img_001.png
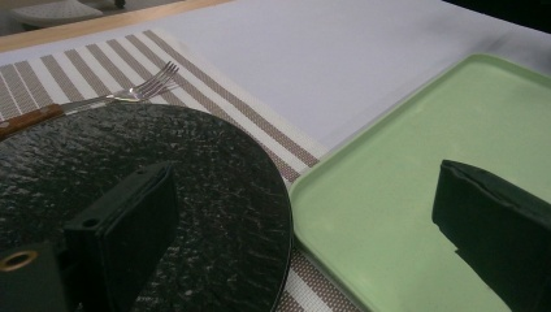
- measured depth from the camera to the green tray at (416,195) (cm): 21.1
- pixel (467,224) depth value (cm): 7.2
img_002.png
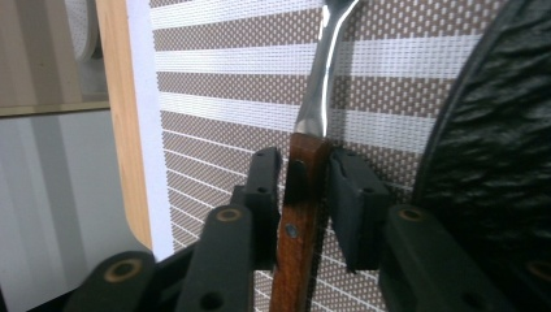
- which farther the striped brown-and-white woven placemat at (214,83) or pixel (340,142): striped brown-and-white woven placemat at (214,83)
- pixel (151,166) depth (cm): 19.5
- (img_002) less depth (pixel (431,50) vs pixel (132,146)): pixel (431,50)
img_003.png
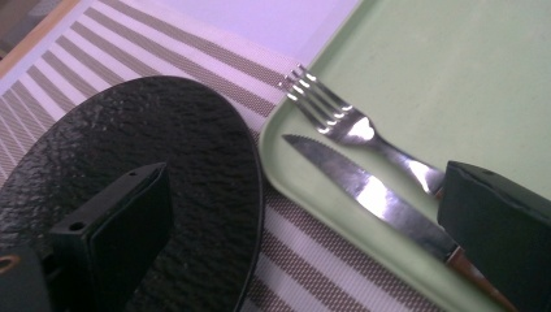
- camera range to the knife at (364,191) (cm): 15.0
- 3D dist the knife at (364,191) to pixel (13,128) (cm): 33.4
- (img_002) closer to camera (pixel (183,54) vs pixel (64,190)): pixel (183,54)
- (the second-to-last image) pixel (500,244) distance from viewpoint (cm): 6.2
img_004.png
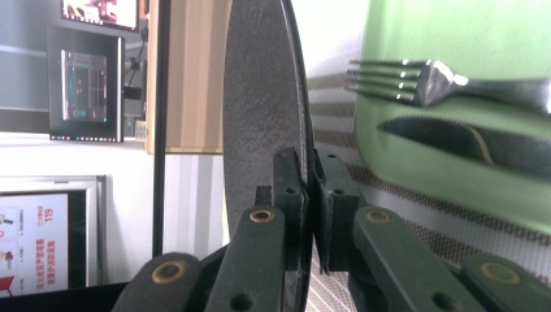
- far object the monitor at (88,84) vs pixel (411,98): monitor at (88,84)
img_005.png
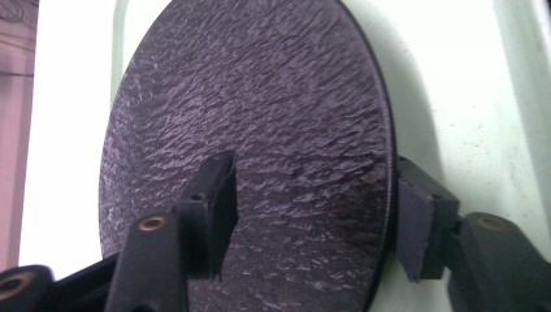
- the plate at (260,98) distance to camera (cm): 13.0
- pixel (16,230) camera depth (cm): 119.6
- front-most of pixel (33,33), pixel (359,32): pixel (359,32)
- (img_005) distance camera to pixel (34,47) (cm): 133.3
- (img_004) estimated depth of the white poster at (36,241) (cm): 119.4
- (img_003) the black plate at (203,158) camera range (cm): 17.6
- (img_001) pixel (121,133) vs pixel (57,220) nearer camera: pixel (57,220)
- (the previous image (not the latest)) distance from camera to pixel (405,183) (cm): 15.5
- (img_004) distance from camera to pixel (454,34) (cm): 13.7
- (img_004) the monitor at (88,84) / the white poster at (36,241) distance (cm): 86.1
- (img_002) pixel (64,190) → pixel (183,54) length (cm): 115.3
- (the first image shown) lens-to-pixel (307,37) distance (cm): 39.1
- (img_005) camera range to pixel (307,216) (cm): 10.1
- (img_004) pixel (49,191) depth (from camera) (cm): 119.4
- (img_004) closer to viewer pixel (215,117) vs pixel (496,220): pixel (496,220)
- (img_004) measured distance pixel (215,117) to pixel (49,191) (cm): 79.9
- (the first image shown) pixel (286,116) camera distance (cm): 26.8
